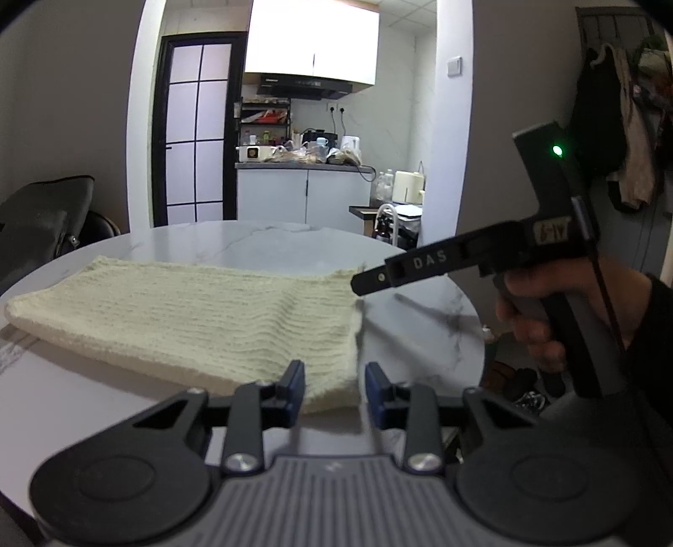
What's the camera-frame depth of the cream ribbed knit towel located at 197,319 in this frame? 219 mm.
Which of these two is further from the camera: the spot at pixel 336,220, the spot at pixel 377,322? The spot at pixel 336,220.
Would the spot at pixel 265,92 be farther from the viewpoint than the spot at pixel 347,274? Yep.
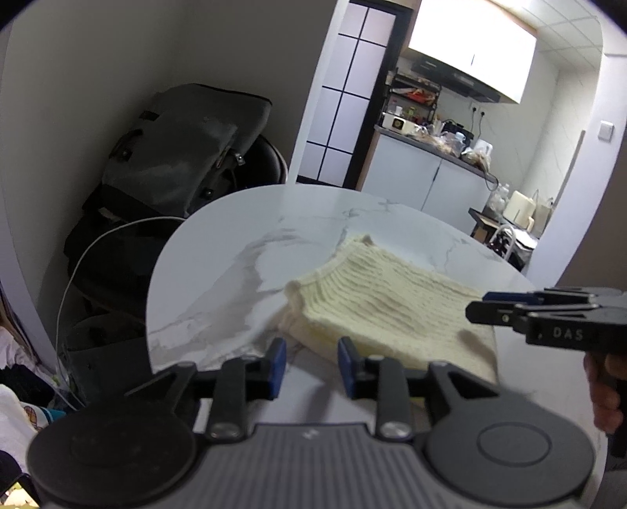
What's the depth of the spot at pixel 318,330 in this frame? 180 mm.
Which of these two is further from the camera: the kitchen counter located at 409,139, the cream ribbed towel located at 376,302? The kitchen counter.
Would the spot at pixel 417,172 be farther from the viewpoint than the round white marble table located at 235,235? Yep.
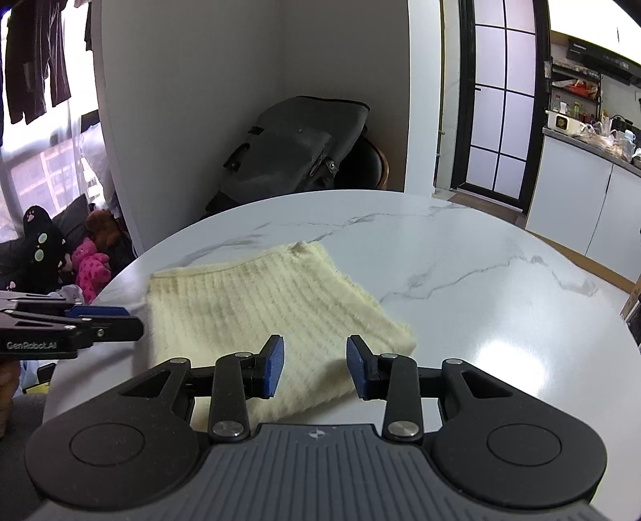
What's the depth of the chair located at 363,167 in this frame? 736 mm.
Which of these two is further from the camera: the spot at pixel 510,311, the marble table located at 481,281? The marble table located at 481,281.
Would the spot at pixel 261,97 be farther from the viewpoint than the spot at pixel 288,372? Yep.
